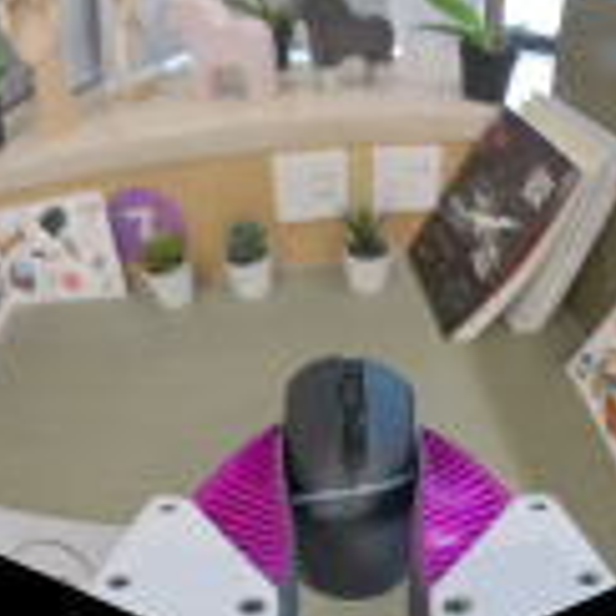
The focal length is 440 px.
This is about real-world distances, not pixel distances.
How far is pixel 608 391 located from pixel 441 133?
0.354 metres

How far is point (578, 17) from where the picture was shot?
343 mm

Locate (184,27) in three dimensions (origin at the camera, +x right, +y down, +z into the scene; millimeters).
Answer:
(-162, -339, 451)

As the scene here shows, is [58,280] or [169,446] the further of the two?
[58,280]

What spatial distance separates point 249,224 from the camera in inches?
19.96

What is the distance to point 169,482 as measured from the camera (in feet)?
1.236

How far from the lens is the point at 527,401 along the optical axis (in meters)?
0.413

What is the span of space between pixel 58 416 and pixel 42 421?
22 mm

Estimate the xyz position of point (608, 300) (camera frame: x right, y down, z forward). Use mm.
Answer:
(332, 0, 410)

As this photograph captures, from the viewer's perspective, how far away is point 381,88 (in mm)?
533

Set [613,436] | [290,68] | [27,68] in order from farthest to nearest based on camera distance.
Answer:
[27,68] > [290,68] > [613,436]

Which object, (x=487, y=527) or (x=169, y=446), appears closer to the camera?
(x=487, y=527)

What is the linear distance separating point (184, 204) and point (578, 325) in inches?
20.05

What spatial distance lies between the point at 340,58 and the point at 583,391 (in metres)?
0.489

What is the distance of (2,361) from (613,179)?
74.9cm

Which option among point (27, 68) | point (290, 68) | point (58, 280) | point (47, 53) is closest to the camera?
point (47, 53)

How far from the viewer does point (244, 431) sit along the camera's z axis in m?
0.416

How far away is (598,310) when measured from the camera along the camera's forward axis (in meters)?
0.432

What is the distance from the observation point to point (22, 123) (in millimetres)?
572

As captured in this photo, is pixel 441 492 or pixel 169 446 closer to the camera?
pixel 441 492

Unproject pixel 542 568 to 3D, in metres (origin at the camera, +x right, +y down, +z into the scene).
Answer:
(0.047, 0.057, 0.071)

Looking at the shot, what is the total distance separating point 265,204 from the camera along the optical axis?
1.726 ft

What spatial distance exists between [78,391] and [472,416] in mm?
427
